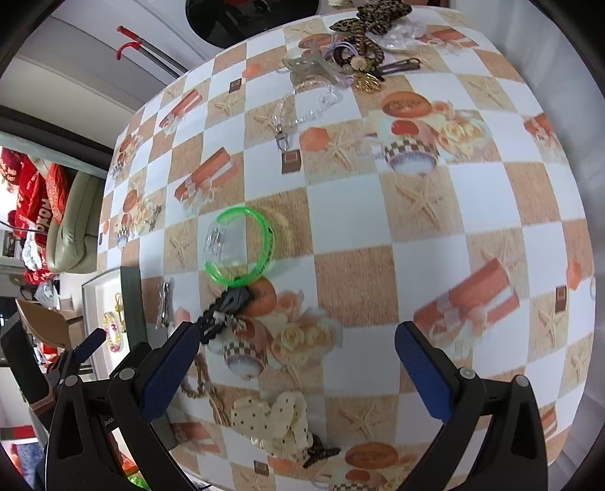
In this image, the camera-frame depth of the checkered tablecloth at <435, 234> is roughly 165 mm.
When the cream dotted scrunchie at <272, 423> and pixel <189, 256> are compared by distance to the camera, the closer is the cream dotted scrunchie at <272, 423>.
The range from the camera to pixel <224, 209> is 240 mm.
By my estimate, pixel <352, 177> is 194 mm from the camera.
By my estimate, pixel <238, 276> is 221 mm from the camera.
